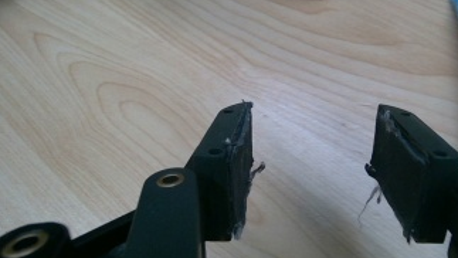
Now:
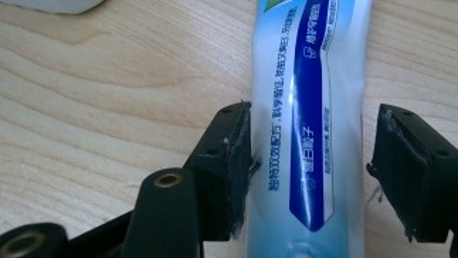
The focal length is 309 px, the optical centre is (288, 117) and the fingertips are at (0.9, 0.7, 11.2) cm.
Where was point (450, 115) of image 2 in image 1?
out of view
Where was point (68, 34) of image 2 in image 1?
[306, 8]
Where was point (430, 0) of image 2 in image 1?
out of view
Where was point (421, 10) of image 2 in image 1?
out of view
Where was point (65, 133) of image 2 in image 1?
[308, 65]
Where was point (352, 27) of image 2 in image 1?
out of view
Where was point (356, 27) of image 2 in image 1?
out of view
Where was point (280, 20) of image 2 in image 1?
out of view
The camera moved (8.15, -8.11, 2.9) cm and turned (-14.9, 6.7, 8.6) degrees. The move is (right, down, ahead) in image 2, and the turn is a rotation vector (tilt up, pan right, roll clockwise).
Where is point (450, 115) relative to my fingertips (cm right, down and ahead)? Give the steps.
In image 1: out of view, so can't triangulate
Depth: about 13.7 cm
Right of the camera = (x - centre x) * depth / focal length = (450 - 288) * 13.7 / 309 = 7.2 cm
Down from the camera = (y - centre y) * depth / focal length = (115 - 117) * 13.7 / 309 = -0.1 cm
Offset = (right, down, depth) - fingertips = (7.2, -0.1, 13.7) - (0.9, 0.7, 11.2) = (6.3, -0.8, 2.5) cm
Between the fingers? no
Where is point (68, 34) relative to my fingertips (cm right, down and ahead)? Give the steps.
In image 1: (306, 8)
Lens distortion: small
Without the rotation = (306, 8) rotated by (14.9, -6.7, -8.6) degrees = (244, -93)
Parallax in x = 244 - 68 = 176 px
Pixels from centre = 244 - 288 = -44 px
Depth = (focal length * move right - pixels from centre * move ahead) / parallax = (309 * 8.15 - (-44) * 2.9) / 176 = (2518.35 - (-127.6)) / 176 = 2645.95 / 176 = 15.0 cm
Right of the camera: about -10.8 cm
Down from the camera: about -4.1 cm
Offset = (right, down, depth) - fingertips = (-10.8, -4.1, 15.0) - (0.9, 0.7, 11.2) = (-11.7, -4.8, 3.8) cm
Between the fingers? no
